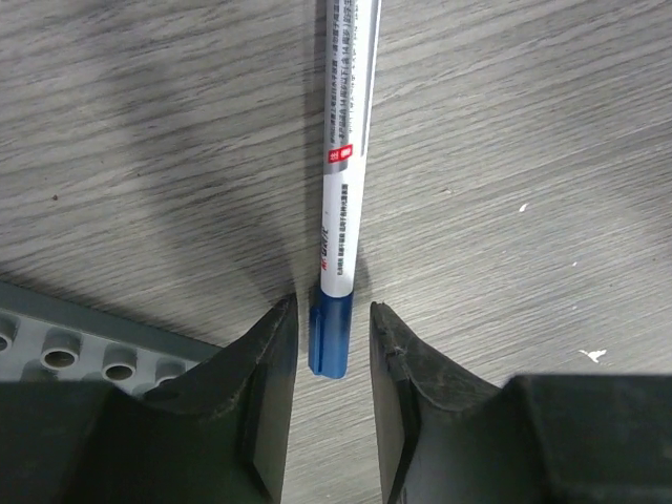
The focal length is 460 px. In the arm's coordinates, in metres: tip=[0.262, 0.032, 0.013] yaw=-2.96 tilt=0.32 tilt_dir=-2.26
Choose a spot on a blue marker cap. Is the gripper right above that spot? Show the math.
Blue marker cap: pixel (331, 310)
Going straight down, the gripper lands at: (331, 309)
Offset right in the picture ≈ -0.001 m
Offset up in the picture ≈ 0.004 m
Picture right, in the arm's axes = (cos(yaw), sin(yaw)) = (cos(-2.96), sin(-2.96)) = (-0.984, -0.181)
Picture up, in the arm's axes = (-sin(yaw), cos(yaw)) = (0.181, -0.984)
Move = offset right × picture right + offset up × picture up = -0.001 × (-0.984, -0.181) + 0.004 × (0.181, -0.984) = (0.002, -0.004) m
New position = tip + move = (0.262, 0.032) + (0.002, -0.004) = (0.264, 0.028) m
Length of the move = √(0.002² + (-0.004)²) = 0.004 m
Lined up (within 0.02 m)? 0.004 < 0.02, so yes
